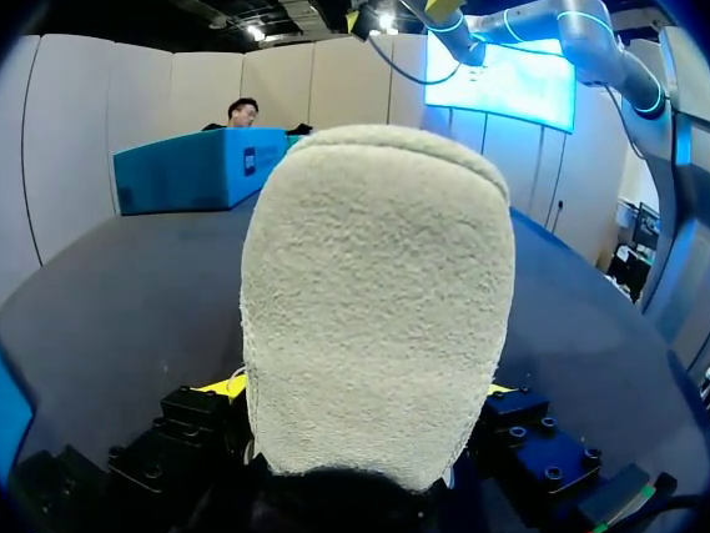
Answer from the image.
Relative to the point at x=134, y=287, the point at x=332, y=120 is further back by 77.0 inches.
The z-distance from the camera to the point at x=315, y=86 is 80.4 inches.
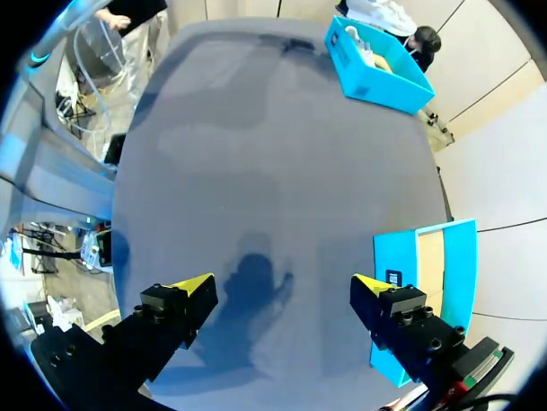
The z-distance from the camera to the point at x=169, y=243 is 14.0 inches.
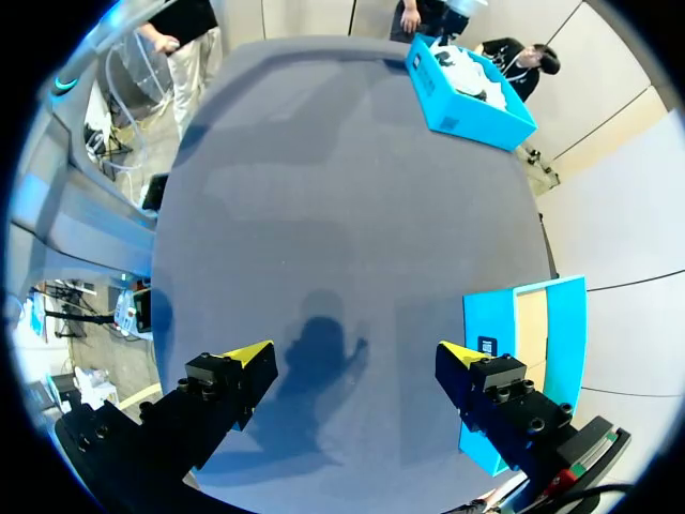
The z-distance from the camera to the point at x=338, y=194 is 16.2 inches.
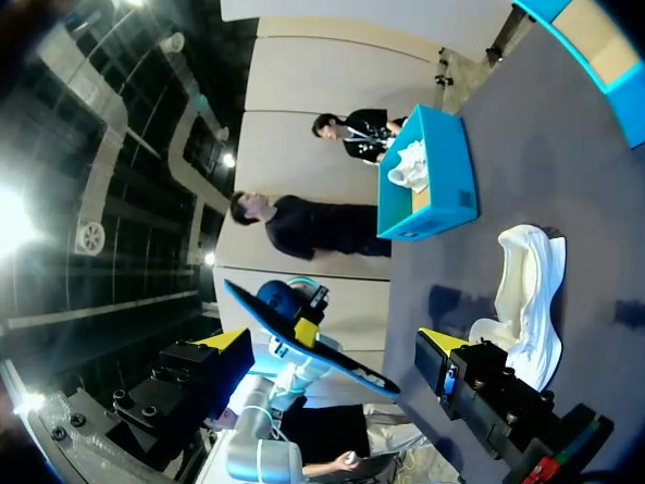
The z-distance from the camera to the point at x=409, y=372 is 26.5 inches.
